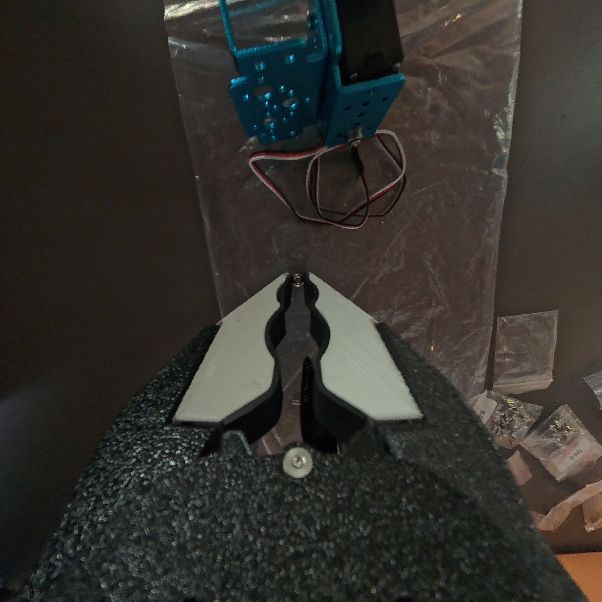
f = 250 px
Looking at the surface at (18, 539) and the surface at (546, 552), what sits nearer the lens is the surface at (546, 552).
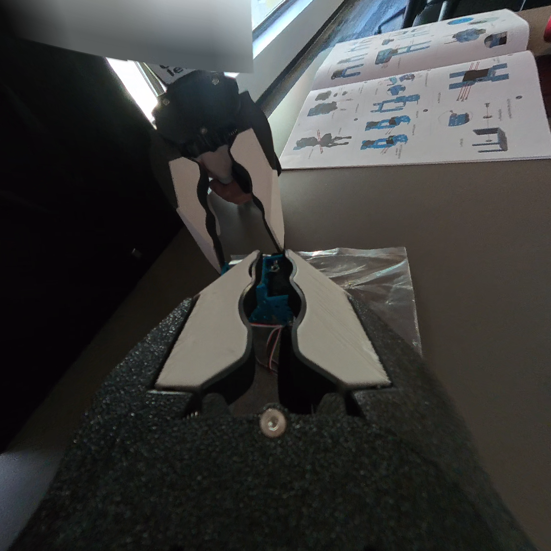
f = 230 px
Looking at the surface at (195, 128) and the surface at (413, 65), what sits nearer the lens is the surface at (195, 128).
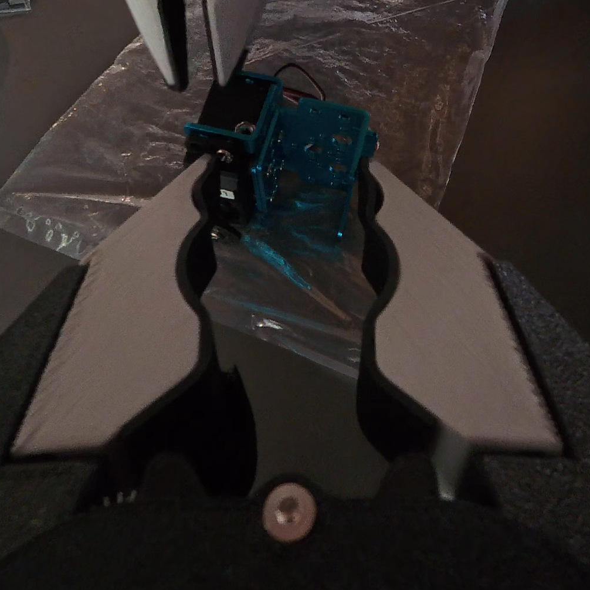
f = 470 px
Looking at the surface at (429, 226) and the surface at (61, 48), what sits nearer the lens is the surface at (429, 226).
